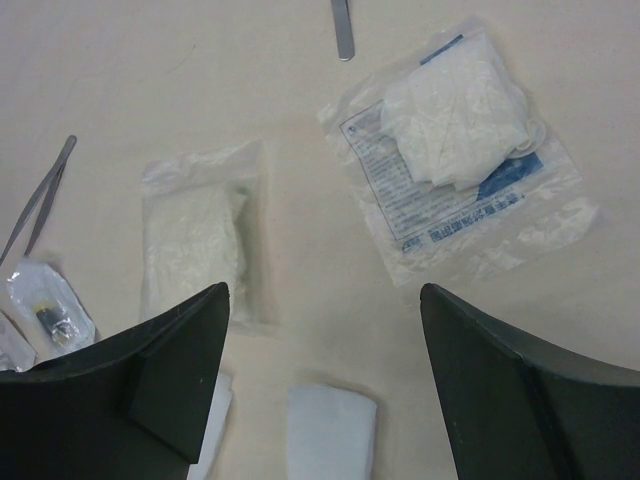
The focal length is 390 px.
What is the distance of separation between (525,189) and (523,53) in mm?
71

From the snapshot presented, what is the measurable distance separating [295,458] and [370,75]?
0.729ft

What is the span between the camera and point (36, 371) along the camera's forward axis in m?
0.067

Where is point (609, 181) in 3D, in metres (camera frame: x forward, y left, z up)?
(0.178, -0.129, 0.030)

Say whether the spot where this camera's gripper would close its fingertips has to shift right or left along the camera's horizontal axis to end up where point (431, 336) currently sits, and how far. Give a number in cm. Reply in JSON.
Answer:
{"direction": "right", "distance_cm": 3.7}

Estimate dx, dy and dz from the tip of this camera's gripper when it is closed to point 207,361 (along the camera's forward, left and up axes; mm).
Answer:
(-28, 36, -18)

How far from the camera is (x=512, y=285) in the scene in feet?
0.623

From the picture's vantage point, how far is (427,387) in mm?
200

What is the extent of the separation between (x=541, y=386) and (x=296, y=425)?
6.94 inches

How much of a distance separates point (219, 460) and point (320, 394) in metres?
0.088

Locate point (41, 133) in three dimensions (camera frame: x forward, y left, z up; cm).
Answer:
(35.6, 26.3, 10.3)

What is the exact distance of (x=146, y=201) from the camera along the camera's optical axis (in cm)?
27.7

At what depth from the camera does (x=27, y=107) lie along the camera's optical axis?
0.369 m

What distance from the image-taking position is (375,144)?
0.223 meters

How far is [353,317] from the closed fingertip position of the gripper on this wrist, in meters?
0.075

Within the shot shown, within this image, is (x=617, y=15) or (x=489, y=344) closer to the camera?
(x=489, y=344)

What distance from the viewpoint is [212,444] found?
0.789ft

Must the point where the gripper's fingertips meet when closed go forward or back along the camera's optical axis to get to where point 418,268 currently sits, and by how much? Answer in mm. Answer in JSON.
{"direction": "forward", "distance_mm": 58}

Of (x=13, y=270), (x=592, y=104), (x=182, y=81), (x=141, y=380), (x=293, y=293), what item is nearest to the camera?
(x=141, y=380)

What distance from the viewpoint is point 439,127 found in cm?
20.1

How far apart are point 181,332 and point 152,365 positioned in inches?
0.65

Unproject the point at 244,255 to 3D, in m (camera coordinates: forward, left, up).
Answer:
(0.243, 0.052, -0.006)

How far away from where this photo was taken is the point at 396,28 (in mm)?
228

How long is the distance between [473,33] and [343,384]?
200 millimetres

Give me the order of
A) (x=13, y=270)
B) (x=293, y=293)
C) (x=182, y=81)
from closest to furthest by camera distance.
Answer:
(x=293, y=293)
(x=182, y=81)
(x=13, y=270)

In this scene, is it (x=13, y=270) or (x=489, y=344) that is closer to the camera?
(x=489, y=344)

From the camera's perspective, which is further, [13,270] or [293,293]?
[13,270]
